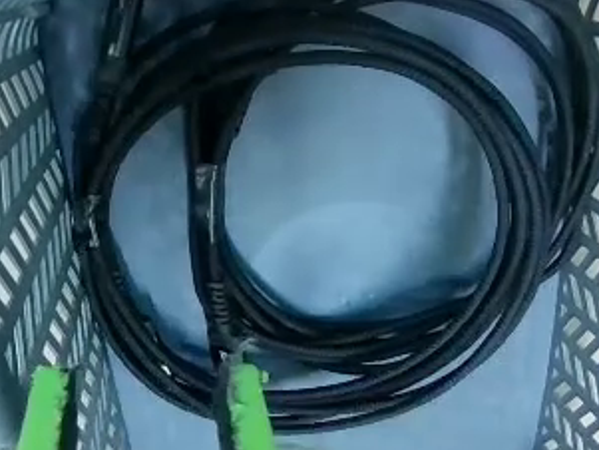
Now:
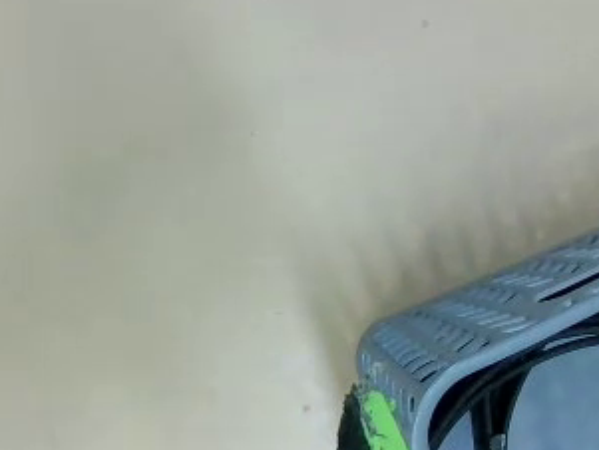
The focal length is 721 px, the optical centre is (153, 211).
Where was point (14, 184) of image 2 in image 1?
out of view
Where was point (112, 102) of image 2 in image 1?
out of view
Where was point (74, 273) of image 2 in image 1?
out of view
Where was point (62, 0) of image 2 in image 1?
out of view
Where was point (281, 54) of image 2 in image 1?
out of view
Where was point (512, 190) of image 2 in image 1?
out of view
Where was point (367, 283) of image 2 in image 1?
out of view
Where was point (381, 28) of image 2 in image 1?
out of view
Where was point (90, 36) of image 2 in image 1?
out of view
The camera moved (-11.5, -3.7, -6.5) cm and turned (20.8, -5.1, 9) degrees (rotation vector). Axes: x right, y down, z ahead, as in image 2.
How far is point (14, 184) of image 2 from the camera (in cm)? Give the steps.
Same point in image 1: out of view, so can't triangulate
Estimated depth ≈ 32.8 cm
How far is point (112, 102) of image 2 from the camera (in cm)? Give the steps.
Same point in image 1: out of view, so can't triangulate
Estimated depth ≈ 32.4 cm
